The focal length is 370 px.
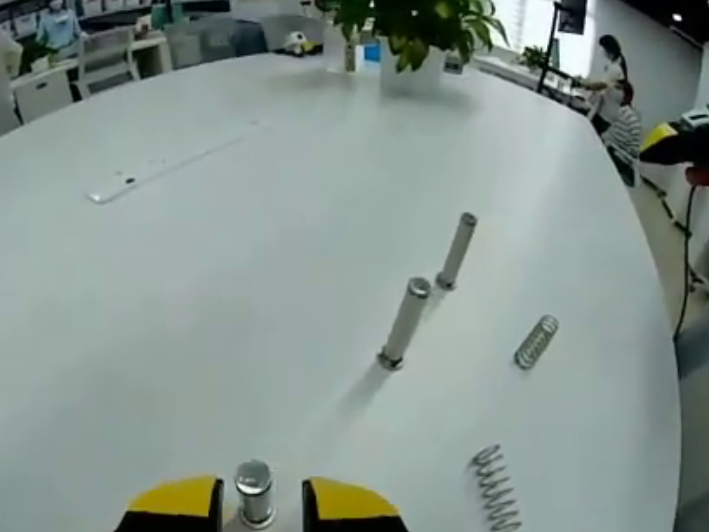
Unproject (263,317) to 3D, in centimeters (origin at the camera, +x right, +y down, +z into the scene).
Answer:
(-5.5, 3.1, 21.6)

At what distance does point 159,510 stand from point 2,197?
0.479 m

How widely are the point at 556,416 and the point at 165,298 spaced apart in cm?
26.3

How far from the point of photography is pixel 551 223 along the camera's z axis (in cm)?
38.5

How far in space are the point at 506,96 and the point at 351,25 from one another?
2.046 ft

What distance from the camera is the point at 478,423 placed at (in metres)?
0.182

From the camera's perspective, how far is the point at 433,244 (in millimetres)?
303

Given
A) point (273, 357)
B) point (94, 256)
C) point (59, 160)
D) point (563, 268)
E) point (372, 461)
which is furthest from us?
point (59, 160)

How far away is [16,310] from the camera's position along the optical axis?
0.181m

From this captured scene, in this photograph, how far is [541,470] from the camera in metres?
0.163

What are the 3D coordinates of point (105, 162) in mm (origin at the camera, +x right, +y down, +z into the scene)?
(-300, -141, 370)

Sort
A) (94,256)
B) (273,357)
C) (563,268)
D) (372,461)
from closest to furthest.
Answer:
1. (372,461)
2. (273,357)
3. (94,256)
4. (563,268)

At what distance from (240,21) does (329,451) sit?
1597 mm

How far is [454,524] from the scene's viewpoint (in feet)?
0.451

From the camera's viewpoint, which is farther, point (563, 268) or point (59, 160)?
point (59, 160)

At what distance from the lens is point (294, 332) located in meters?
0.211

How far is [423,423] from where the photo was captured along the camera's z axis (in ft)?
0.584

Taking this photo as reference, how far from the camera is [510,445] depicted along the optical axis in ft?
0.569

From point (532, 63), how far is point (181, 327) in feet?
14.632

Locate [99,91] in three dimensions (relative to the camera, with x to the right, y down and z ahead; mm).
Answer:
(-1764, -1392, 2026)

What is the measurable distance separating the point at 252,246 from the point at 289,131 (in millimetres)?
263

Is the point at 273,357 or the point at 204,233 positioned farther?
the point at 204,233

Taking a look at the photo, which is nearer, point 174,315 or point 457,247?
point 174,315
